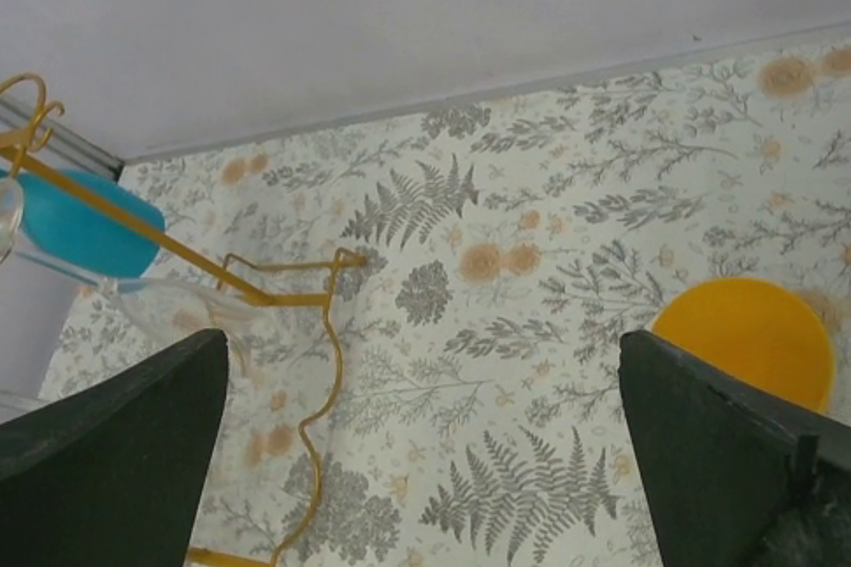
Question: Is the orange bowl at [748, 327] within a radius of 52 centimeters around the gripper fingertips?
Answer: Yes

